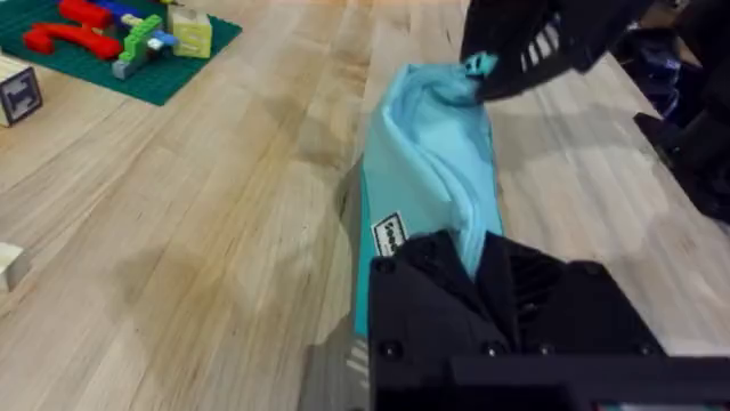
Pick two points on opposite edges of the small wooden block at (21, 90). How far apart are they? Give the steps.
Physical span ≈ 3.5 cm
Edges: (21, 61), (21, 119)
Span in the image = 119 - 61 = 58 px
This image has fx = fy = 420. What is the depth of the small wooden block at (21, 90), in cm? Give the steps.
Distance = focal length × physical span / span in the image = 420 × 3.5 / 58 = 25.3 cm
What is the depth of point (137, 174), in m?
0.26
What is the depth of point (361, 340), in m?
0.22
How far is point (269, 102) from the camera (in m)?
0.35
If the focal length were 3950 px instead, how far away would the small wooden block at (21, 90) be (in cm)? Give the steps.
Distance = focal length × physical span / span in the image = 3950 × 3.5 / 58 = 238.4 cm
